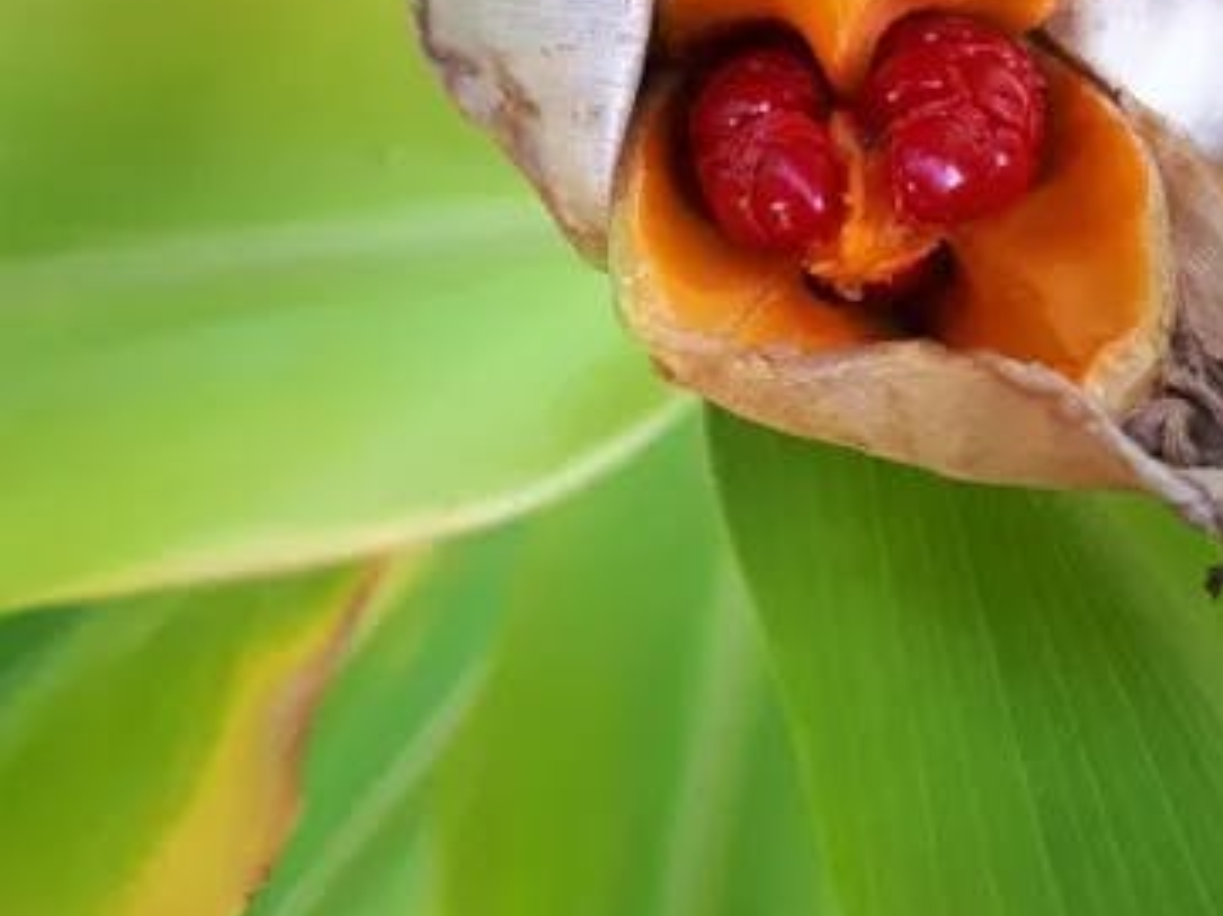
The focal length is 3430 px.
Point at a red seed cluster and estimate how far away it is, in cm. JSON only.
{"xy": [903, 123], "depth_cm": 16.5}
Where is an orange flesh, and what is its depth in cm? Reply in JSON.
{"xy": [998, 261], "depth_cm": 16.8}
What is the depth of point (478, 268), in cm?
21.3
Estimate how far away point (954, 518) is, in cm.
18.7
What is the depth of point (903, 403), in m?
0.16
